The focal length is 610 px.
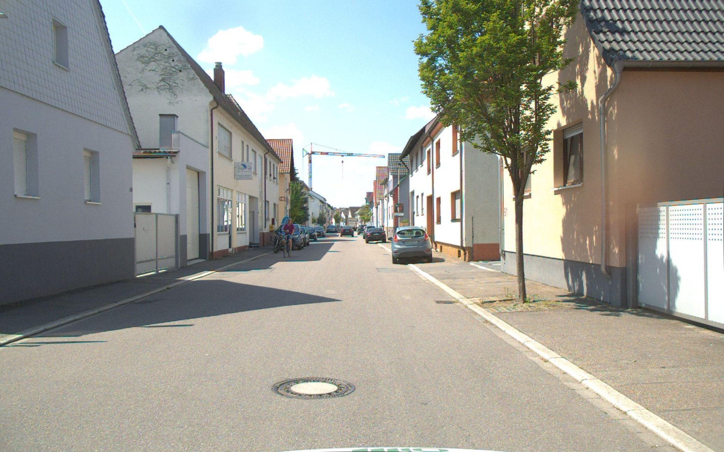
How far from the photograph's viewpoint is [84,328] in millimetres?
9644

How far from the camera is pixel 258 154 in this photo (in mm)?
42394

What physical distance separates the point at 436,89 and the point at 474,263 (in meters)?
12.3

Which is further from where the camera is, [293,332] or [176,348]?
[293,332]

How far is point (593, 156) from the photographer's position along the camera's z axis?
11894 mm

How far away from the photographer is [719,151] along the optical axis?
35.8 feet

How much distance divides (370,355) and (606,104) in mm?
6877

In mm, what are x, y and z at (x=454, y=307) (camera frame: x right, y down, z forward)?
(1659, 1567, 11712)

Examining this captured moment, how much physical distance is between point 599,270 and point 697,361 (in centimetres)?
537

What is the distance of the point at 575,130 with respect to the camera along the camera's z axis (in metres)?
13.4

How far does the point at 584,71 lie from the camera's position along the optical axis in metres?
12.4

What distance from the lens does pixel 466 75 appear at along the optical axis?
11.7 m

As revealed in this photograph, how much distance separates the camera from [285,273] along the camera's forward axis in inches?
780

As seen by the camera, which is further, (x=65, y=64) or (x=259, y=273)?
(x=259, y=273)

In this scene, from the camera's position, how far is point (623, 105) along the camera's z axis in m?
10.9

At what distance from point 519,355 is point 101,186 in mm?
12287

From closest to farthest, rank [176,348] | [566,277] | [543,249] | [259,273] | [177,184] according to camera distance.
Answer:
[176,348]
[566,277]
[543,249]
[259,273]
[177,184]

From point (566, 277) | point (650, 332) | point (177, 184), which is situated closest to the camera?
point (650, 332)

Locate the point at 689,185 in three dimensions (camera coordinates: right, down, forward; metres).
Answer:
(5.75, -0.64, 10.91)

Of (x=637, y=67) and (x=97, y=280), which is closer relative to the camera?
(x=637, y=67)

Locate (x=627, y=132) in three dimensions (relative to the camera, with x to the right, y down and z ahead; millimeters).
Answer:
(4639, -1530, 10875)

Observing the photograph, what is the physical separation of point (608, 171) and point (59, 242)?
11.6 meters

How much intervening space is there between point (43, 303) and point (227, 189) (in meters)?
20.1
